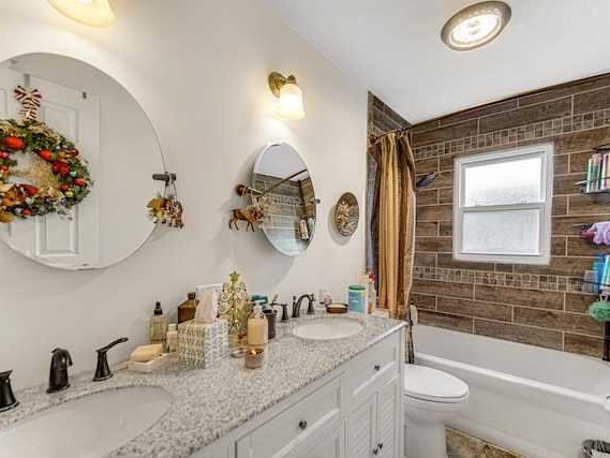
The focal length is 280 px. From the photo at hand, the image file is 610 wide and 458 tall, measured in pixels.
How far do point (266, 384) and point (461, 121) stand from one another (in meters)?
2.90

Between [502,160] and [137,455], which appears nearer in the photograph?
[137,455]

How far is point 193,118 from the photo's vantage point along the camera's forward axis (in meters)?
1.21

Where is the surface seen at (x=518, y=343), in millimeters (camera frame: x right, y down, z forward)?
(1848, 991, 2362)

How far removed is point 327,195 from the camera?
1950 mm

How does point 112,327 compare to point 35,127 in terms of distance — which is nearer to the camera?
point 35,127

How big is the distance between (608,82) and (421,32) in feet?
5.34

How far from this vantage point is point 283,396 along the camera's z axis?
797 mm

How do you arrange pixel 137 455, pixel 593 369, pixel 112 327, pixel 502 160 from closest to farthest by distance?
pixel 137 455 < pixel 112 327 < pixel 593 369 < pixel 502 160

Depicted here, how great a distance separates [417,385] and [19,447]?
1.85 m

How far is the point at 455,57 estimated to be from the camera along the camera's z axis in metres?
1.86

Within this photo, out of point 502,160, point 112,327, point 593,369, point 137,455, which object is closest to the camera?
point 137,455

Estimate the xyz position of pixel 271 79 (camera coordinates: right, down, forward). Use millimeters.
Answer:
(-176, -807, 1531)

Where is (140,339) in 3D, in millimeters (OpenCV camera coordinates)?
(-587, 397, 1035)

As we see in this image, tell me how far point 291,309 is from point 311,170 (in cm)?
87

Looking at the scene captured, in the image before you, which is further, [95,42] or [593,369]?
[593,369]

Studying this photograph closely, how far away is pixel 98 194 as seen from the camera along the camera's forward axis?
3.08ft

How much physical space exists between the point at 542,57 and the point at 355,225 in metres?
1.69

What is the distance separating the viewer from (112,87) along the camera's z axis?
3.18 feet

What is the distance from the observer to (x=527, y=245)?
2.38 metres

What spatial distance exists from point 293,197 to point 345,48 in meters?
1.07

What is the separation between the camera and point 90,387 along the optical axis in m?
0.82

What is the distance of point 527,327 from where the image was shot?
2338 millimetres
